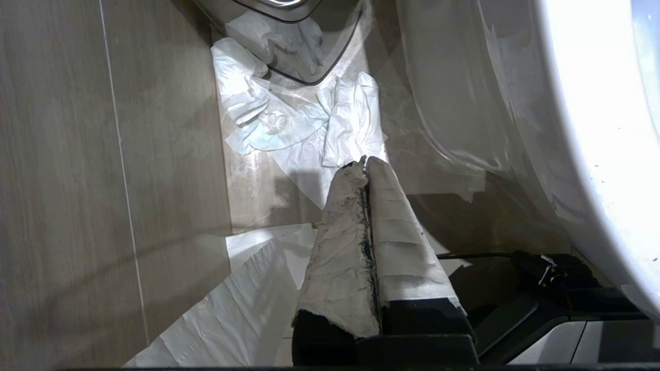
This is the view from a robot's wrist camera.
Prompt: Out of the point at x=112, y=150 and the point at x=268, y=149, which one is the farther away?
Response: point at x=268, y=149

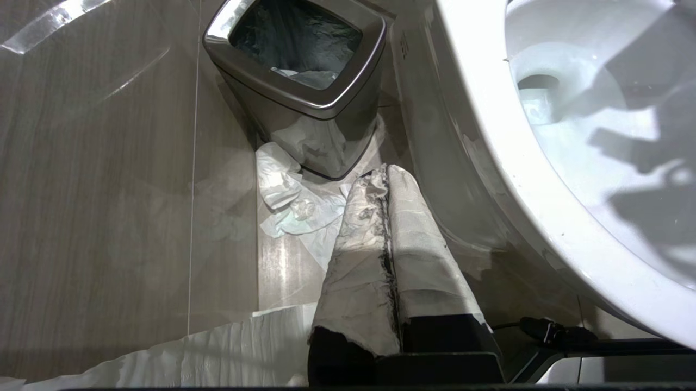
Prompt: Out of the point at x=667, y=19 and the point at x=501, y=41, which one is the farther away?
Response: point at x=667, y=19

